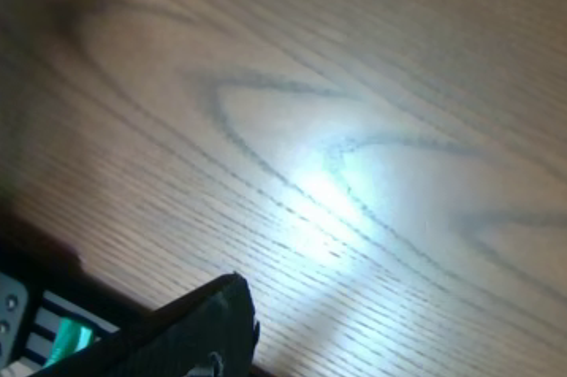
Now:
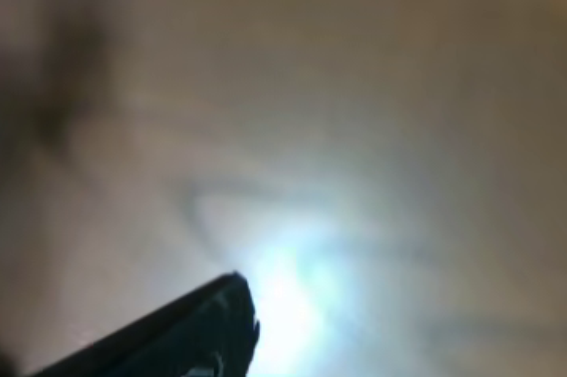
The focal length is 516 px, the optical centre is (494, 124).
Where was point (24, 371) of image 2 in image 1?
[82, 259]
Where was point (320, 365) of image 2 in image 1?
[356, 253]
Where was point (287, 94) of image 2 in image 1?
out of view
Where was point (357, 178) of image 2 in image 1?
[380, 65]
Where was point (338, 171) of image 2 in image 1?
[359, 59]
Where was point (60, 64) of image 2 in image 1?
out of view
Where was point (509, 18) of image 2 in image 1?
out of view
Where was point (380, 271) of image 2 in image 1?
[410, 161]
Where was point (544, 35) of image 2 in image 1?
out of view
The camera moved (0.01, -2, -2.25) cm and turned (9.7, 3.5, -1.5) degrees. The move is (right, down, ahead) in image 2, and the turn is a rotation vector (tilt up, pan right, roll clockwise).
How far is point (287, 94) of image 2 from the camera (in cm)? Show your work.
Same point in image 1: out of view, so can't triangulate
Estimated depth ≈ 34.5 cm
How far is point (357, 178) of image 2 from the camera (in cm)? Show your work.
Same point in image 1: (380, 65)
Lens distortion: small
With the camera's turn undone = (380, 65) rotated by (-9.7, -3.5, 1.5) degrees = (348, 149)
Disparity in y = 149 − 178 = -29 px
Pixels from centre = 149 − 124 = 25 px
Depth = (focal length × move down − pixels from centre × move ahead) / disparity = (516 × (-2) − 25 × (-2.25)) / (-29) = (-1032 − (-56.25)) / (-29) = -975.75 / (-29) = 33.6 cm
